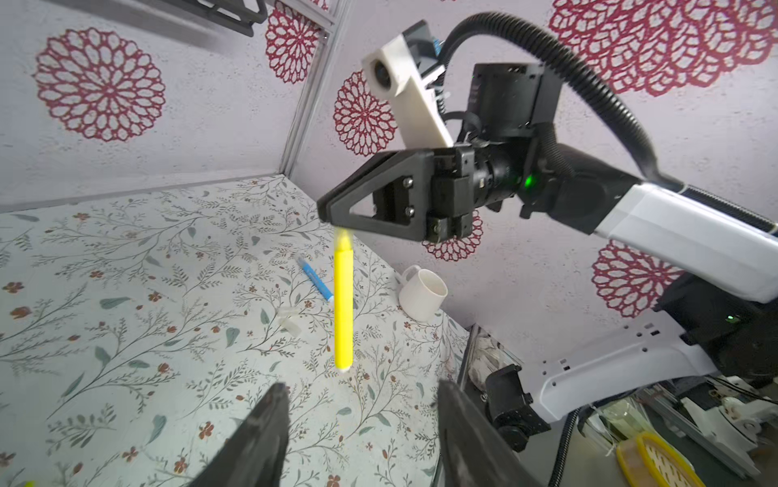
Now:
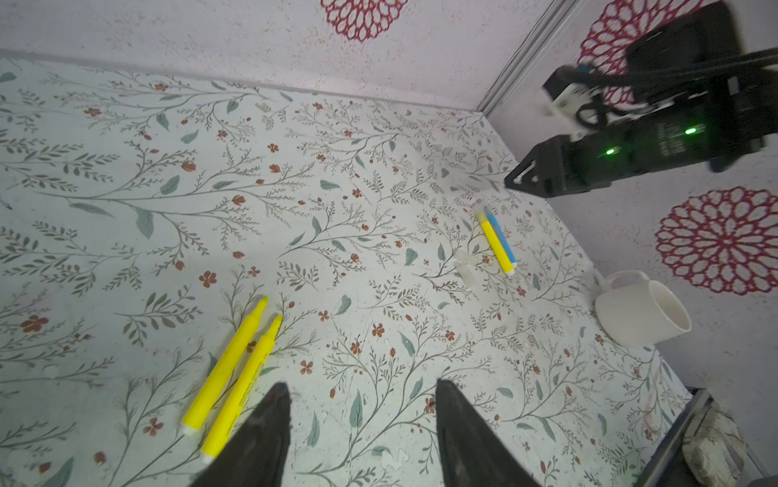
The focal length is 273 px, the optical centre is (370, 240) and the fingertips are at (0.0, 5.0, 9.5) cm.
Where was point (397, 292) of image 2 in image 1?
[222, 379]
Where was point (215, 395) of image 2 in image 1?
out of view
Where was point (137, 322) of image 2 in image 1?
out of view
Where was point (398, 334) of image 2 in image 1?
[231, 420]
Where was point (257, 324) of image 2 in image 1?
out of view
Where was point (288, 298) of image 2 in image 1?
[71, 462]
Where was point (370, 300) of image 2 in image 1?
[190, 403]
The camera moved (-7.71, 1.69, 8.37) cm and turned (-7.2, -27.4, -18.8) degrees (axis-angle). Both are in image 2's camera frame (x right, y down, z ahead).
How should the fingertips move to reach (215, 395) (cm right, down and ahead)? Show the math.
Same point in image 1: out of view, so can't triangulate
Estimated depth ≈ 23.0 cm
Right of the camera ≈ -13.0 cm
Down from the camera ≈ 12.2 cm
From the fingertips = (right, down, depth) - fingertips = (-13.0, 12.2, 23.0) - (0.0, 5.0, 9.5) = (-13.0, 7.2, 13.5) cm
Between the fingers? no
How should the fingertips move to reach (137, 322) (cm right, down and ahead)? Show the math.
Same point in image 1: out of view, so can't triangulate
Estimated depth ≈ 24.1 cm
Right of the camera ≈ -20.6 cm
Down from the camera ≈ 6.8 cm
From the fingertips = (right, down, depth) - fingertips = (-20.6, 6.8, 24.1) - (0.0, 5.0, 9.5) = (-20.6, 1.8, 14.6) cm
Between the fingers? no
